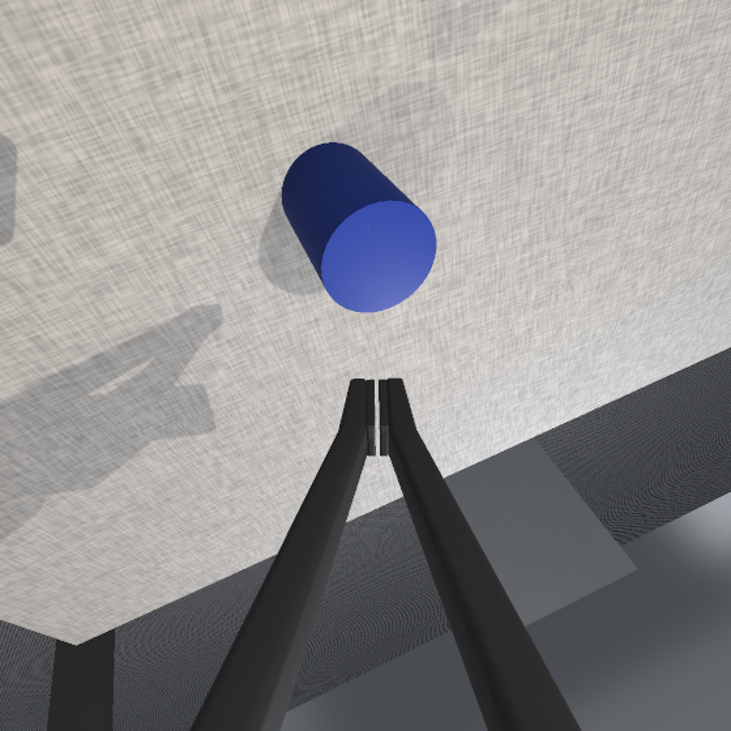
As far as I can tell, the cylinder located at (357, 229) is 16 cm from the camera.
As far as I can tell, the spot at pixel (401, 370) is 32 cm from the camera.
As far as I can tell, the spot at pixel (440, 392) is 36 cm from the camera.
As far as I can tell, the spot at pixel (616, 269) is 33 cm from the camera.
As far as I can tell, the spot at pixel (24, 552) is 31 cm from the camera.
